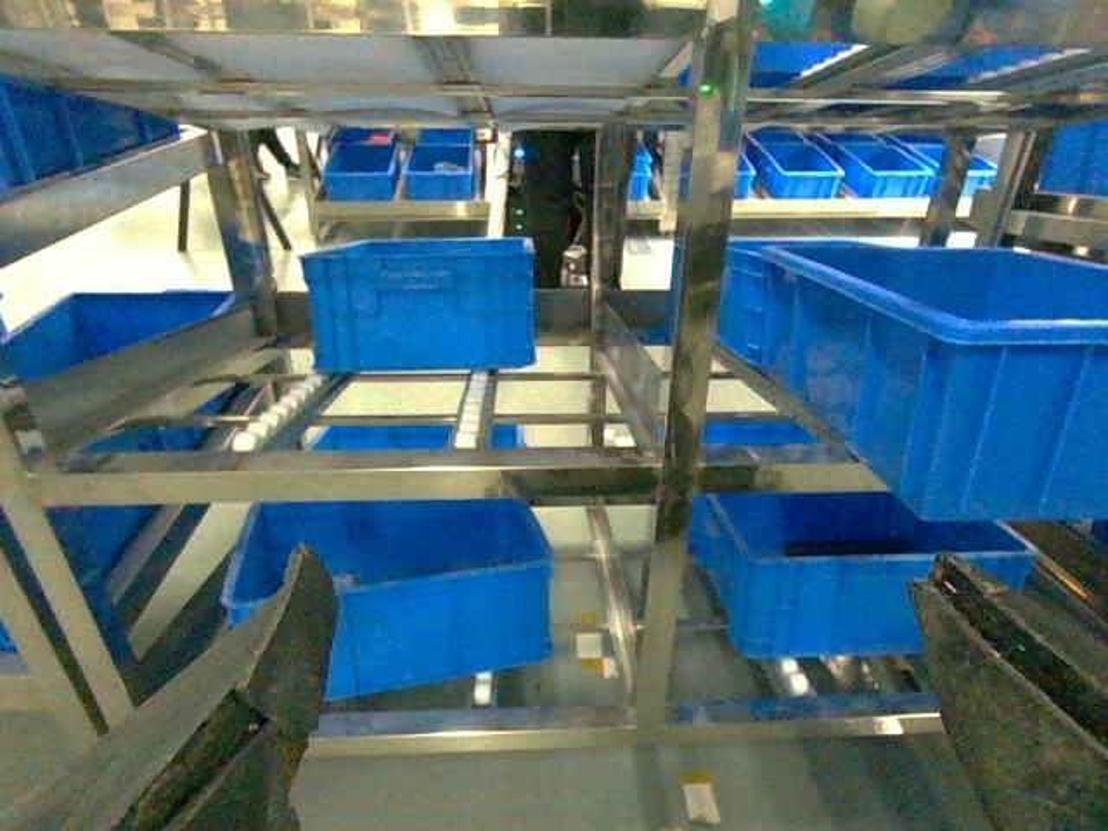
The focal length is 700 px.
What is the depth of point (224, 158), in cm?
117.8
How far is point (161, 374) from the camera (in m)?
1.00
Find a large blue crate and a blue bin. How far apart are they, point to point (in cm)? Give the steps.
Large blue crate: at (399, 303), depth ≈ 96.3 cm
Blue bin: at (956, 364), depth ≈ 52.4 cm
Difference in the image plane ≈ 53.9 cm
Depth difference = 96.3 − 52.4 = 43.9 cm
Straight-line distance = √(difference in the image plane² + depth difference²) = √(53.9² + 43.9²) = 69.5 cm
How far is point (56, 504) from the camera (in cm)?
69.9
